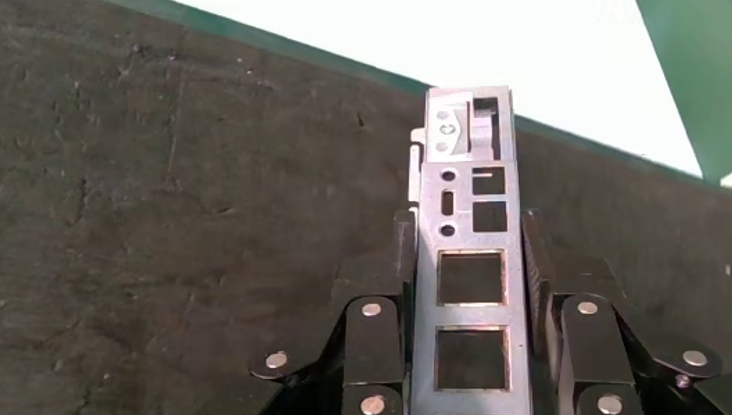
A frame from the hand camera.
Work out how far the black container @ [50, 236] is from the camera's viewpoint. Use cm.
14.8 centimetres
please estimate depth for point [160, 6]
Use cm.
19.4 centimetres
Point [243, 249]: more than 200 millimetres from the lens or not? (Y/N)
N
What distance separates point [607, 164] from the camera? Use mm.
256 millimetres
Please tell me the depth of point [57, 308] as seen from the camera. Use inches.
5.6 inches
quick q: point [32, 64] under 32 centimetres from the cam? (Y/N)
Y
